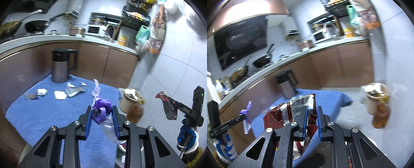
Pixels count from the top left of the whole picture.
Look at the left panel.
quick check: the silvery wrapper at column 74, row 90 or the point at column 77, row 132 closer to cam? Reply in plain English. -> Of the silvery wrapper at column 74, row 90 and the point at column 77, row 132, the one in front from the camera's view is the point at column 77, row 132.
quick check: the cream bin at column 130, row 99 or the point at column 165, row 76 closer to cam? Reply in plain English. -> Of the cream bin at column 130, row 99 and the point at column 165, row 76, the one in front from the camera's view is the point at column 165, row 76.
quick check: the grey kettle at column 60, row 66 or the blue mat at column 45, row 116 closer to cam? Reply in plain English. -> Of the grey kettle at column 60, row 66 and the blue mat at column 45, row 116, the one in front from the camera's view is the blue mat.
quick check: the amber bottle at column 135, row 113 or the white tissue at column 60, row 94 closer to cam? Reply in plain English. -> Of the amber bottle at column 135, row 113 and the white tissue at column 60, row 94, the one in front from the camera's view is the white tissue.
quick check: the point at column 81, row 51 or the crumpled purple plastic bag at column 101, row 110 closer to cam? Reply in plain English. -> Of the point at column 81, row 51 and the crumpled purple plastic bag at column 101, row 110, the one in front from the camera's view is the crumpled purple plastic bag at column 101, row 110.
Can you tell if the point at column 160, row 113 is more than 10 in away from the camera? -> yes
